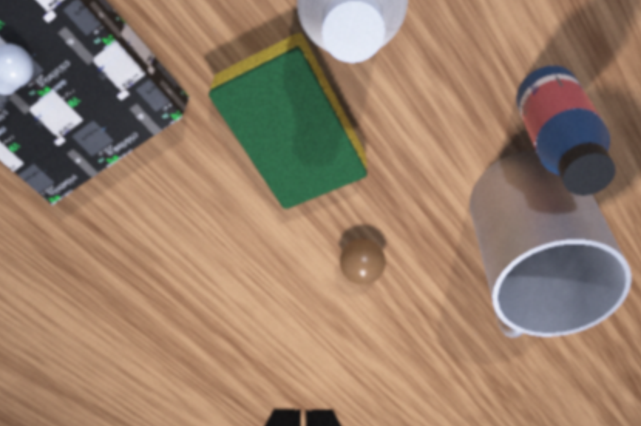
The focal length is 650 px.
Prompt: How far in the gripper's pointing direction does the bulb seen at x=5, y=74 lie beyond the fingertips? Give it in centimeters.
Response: In the gripper's forward direction, the gap from the tips to the bulb seen at x=5, y=74 measures 32.5 centimeters.

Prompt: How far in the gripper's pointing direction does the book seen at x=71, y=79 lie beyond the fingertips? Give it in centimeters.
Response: In the gripper's forward direction, the gap from the tips to the book seen at x=71, y=79 measures 35.2 centimeters.

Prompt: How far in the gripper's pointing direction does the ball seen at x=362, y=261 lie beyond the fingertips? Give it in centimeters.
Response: In the gripper's forward direction, the gap from the tips to the ball seen at x=362, y=261 measures 34.3 centimeters.

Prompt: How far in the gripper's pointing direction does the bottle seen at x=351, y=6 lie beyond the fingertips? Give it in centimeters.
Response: In the gripper's forward direction, the gap from the tips to the bottle seen at x=351, y=6 measures 24.2 centimeters.

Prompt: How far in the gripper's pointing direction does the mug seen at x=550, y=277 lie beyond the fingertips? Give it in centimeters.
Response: In the gripper's forward direction, the gap from the tips to the mug seen at x=550, y=277 measures 32.1 centimeters.

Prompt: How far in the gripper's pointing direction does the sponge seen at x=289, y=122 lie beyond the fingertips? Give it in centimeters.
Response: In the gripper's forward direction, the gap from the tips to the sponge seen at x=289, y=122 measures 34.8 centimeters.

